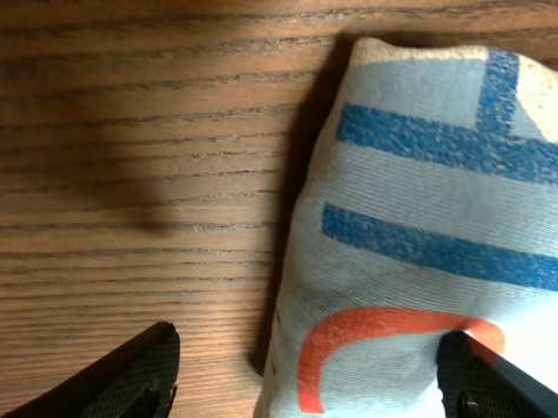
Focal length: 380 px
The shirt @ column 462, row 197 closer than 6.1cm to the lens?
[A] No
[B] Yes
[A] No
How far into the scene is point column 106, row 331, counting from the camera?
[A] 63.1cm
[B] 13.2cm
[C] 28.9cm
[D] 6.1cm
[B] 13.2cm
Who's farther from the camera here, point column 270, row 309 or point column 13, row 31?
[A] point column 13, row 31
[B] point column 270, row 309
[B] point column 270, row 309
